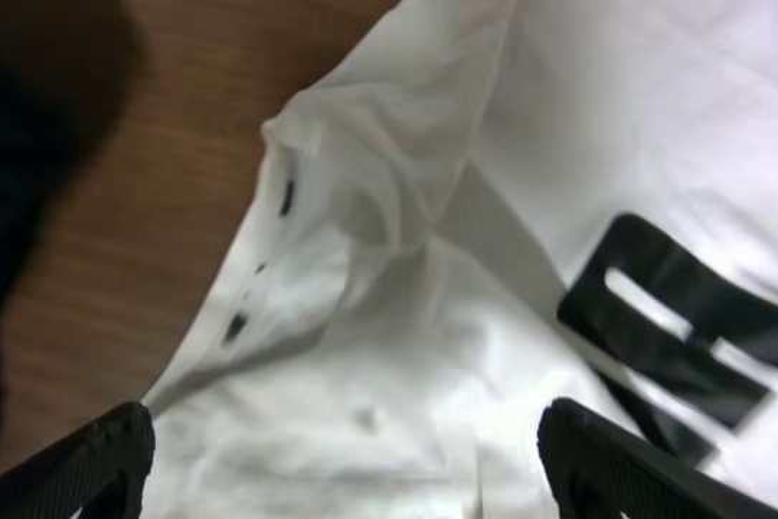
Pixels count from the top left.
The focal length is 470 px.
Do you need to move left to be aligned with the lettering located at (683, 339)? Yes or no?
No.
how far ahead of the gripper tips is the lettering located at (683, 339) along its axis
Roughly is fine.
Approx. 3 inches.
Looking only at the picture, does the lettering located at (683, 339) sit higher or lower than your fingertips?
Higher.
